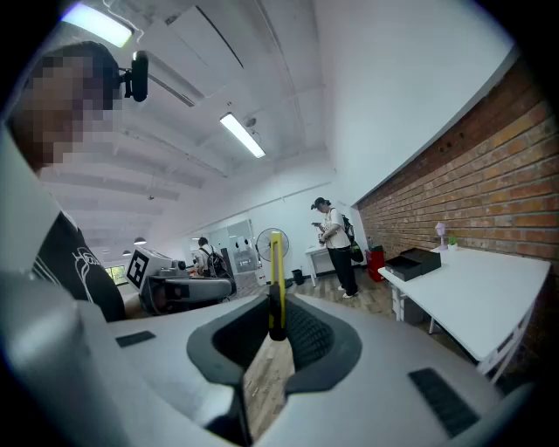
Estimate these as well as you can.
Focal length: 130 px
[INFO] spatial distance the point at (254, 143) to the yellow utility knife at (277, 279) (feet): 8.2
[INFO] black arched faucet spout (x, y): black arched faucet spout not visible
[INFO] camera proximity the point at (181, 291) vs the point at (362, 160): point at (181, 291)
